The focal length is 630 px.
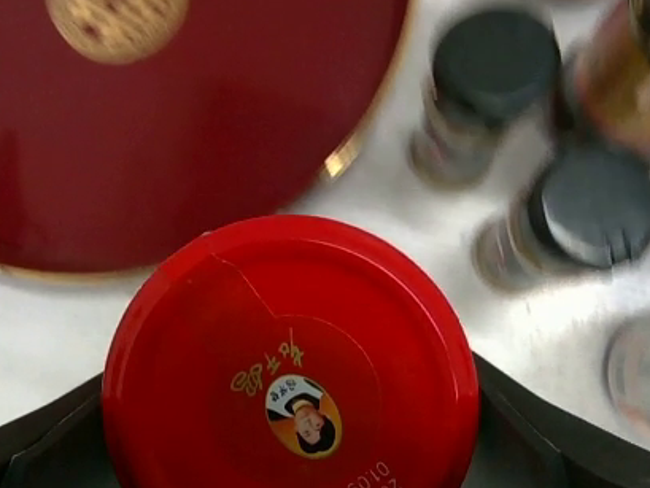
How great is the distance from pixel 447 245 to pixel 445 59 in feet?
0.373

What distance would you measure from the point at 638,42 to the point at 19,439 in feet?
0.685

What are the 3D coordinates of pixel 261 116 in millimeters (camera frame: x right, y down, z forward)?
(-31, -61, 308)

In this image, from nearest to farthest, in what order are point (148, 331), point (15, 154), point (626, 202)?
point (148, 331)
point (626, 202)
point (15, 154)

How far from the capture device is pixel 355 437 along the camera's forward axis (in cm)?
10.6

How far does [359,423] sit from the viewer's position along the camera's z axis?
10.6cm

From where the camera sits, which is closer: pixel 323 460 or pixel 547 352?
pixel 323 460

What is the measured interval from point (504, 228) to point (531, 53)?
6.9 centimetres

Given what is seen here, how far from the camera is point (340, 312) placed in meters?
0.107

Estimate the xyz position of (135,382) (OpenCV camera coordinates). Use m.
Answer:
(-0.032, 0.023, 0.103)

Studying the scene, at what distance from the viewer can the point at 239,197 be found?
300 millimetres

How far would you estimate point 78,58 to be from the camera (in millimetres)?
319

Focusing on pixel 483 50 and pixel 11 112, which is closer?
pixel 483 50

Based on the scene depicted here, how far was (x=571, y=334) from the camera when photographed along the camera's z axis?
0.943 ft

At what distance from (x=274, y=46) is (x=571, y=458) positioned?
10.71 inches

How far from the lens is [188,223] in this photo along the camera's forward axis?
30.0 centimetres

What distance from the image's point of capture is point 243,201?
0.300m
